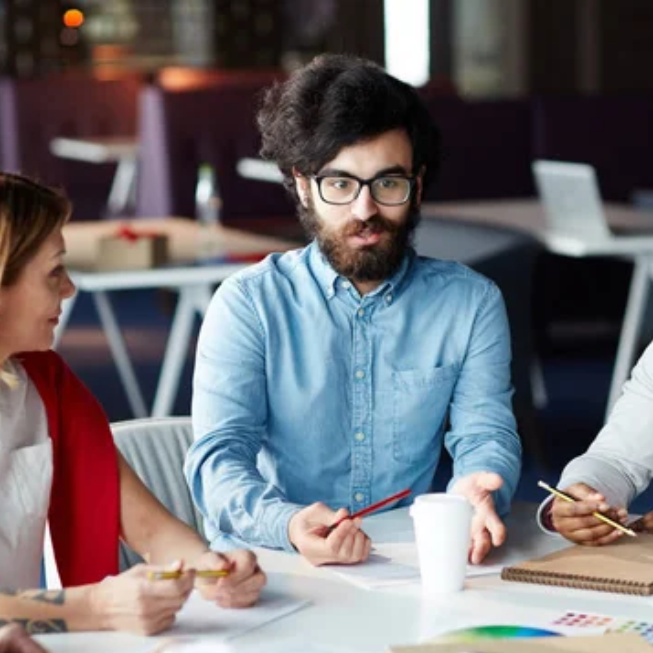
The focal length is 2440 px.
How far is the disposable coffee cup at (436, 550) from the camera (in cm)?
275.1
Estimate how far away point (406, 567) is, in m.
2.858
